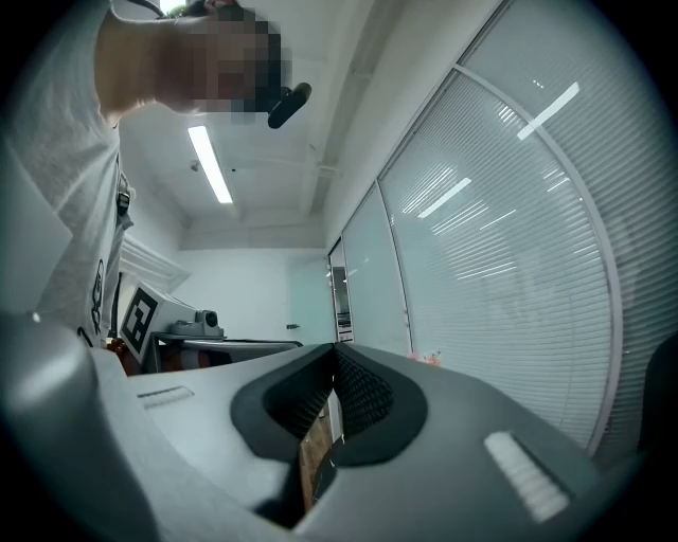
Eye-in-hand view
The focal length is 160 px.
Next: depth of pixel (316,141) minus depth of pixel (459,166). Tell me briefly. Depth-wise, pixel (316,141) exceeds pixel (459,166) by 3.9 feet.
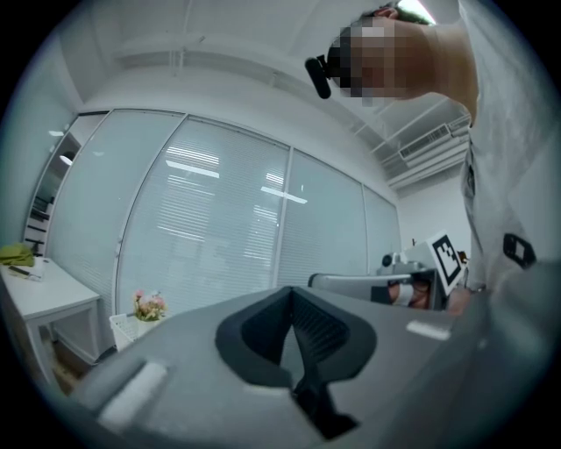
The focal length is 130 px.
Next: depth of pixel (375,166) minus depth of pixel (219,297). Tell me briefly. Depth-wise, pixel (375,166) exceeds pixel (219,297) by 3.9 feet.
